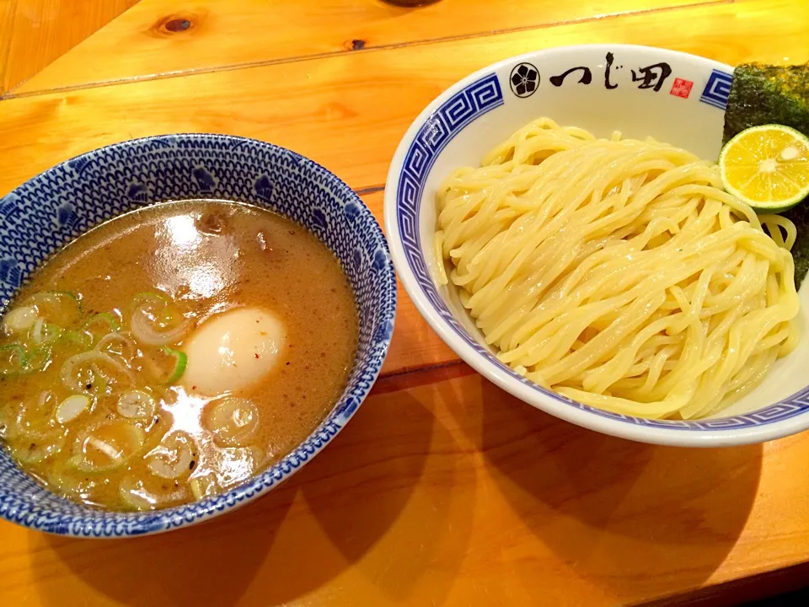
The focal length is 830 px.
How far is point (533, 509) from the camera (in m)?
0.342
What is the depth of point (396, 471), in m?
0.350
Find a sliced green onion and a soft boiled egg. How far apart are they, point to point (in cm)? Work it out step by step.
Sliced green onion: at (56, 306), depth: about 35.2 cm
Soft boiled egg: at (233, 351), depth: about 34.3 cm
Gap in the image plane: about 7.9 cm
Depth gap = 35.2 - 34.3 = 0.9 cm
Total distance = sqrt(gap in the image plane^2 + depth gap^2) = sqrt(7.9^2 + 0.9^2) = 8.0 cm
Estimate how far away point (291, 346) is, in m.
0.346
